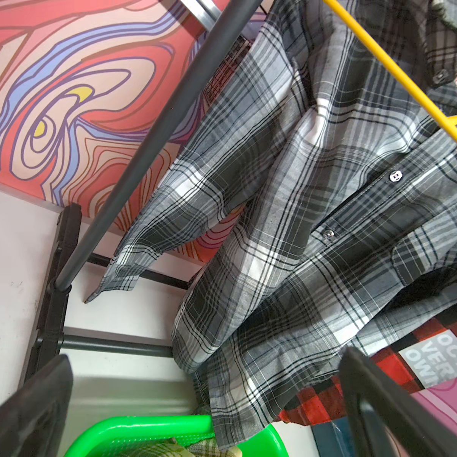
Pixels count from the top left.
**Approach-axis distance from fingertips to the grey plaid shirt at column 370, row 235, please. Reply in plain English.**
To be level with the grey plaid shirt at column 370, row 235, the gripper must still advance 21.6cm.

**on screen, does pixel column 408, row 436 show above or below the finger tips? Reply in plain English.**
Pixel column 408, row 436 appears below the finger tips in the camera image.

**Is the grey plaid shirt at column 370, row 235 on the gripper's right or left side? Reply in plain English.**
Relative to the gripper, the grey plaid shirt at column 370, row 235 is on the right.

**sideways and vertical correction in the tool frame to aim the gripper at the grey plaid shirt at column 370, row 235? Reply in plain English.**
In gripper coordinates, pointing the fingers straight at the grey plaid shirt at column 370, row 235 calls for a shift of 21.9cm to the right and 6.6cm down.

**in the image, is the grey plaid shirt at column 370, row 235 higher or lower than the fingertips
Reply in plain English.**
The grey plaid shirt at column 370, row 235 is higher in the image.

